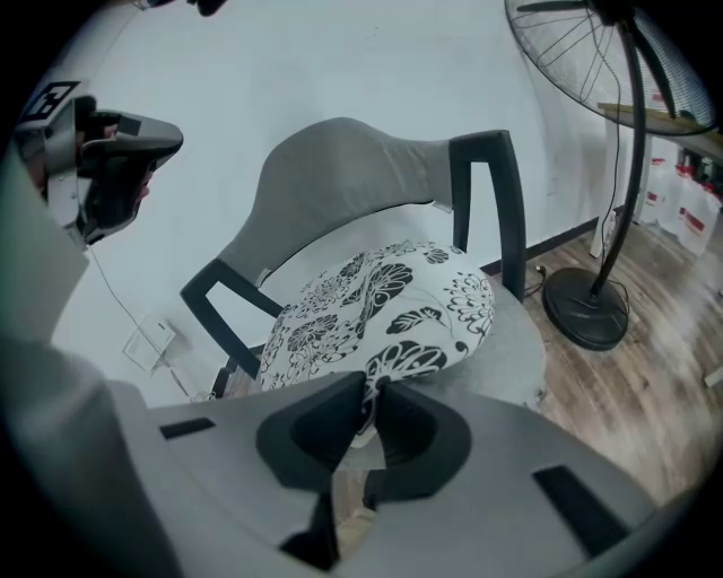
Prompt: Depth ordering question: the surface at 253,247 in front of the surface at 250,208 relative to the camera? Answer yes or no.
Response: Yes.

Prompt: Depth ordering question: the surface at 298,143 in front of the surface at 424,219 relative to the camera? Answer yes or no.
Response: Yes.

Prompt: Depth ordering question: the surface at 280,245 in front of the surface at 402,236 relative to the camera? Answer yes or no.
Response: Yes.

